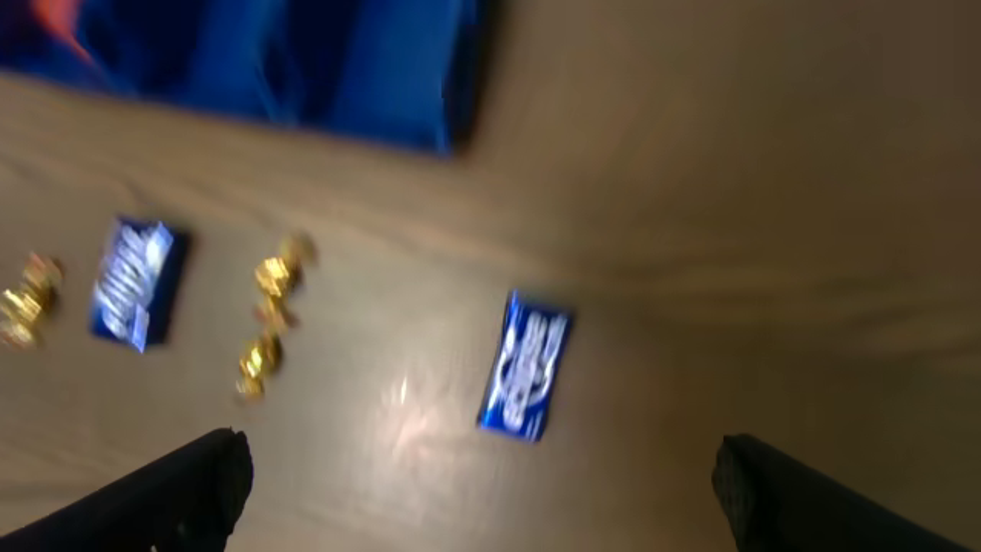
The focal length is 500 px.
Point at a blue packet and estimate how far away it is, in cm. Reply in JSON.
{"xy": [512, 414], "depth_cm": 28.1}
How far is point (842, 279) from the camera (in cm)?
29.5
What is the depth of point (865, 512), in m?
0.07
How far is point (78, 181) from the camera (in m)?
0.33
